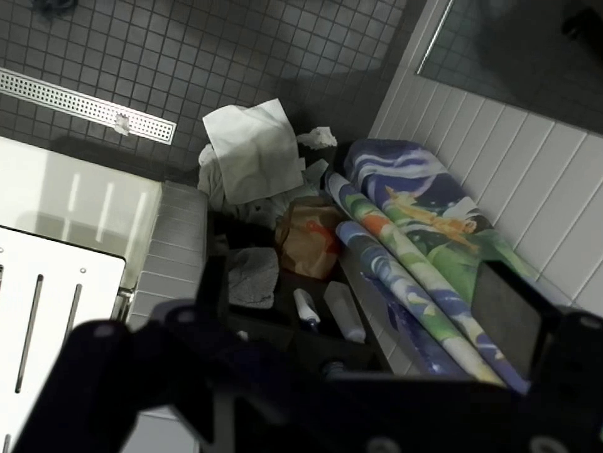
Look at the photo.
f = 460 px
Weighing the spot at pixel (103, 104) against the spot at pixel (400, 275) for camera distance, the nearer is the spot at pixel (400, 275).
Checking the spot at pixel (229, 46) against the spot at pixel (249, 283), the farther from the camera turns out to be the spot at pixel (229, 46).
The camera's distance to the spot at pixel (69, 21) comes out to 1.28 m.
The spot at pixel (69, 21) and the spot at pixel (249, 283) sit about 0.91 m from each other.
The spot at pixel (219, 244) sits 1.32 m from the camera.
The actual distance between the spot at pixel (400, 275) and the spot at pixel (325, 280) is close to 0.62 m.
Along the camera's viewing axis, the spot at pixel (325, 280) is 1.41 m out.
